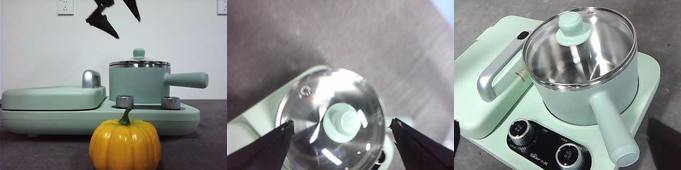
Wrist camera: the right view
Q1. If you want to line up with the steamer near (x=580, y=95), is it a left or a right move?
A1. With respect to the fingers, the steamer near (x=580, y=95) is located on the right.

Q2. Determine the axial distance between the fingertips and the steamer near (x=580, y=95).
A2. Depth-wise, along the approach, the steamer near (x=580, y=95) lies in front of the fingers by 6.9 inches.

